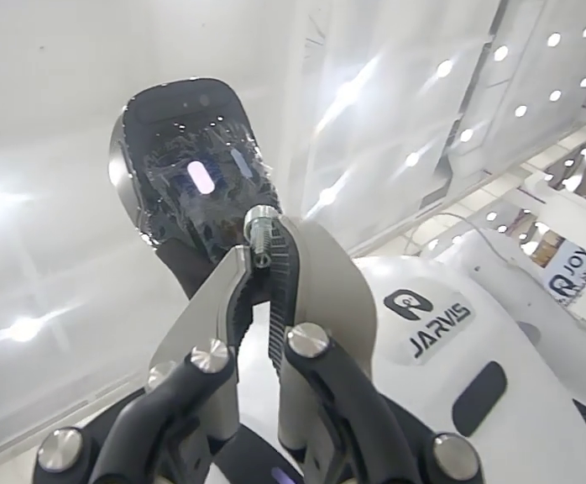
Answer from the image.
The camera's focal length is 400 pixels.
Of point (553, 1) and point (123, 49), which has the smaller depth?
Point (123, 49) is closer to the camera.
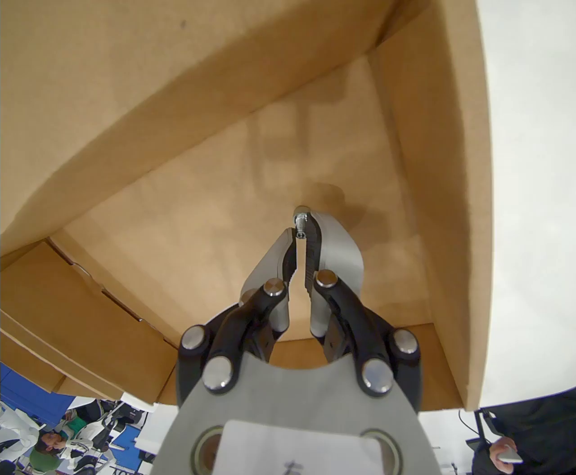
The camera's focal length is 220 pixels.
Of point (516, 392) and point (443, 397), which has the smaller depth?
Point (443, 397) is closer to the camera.
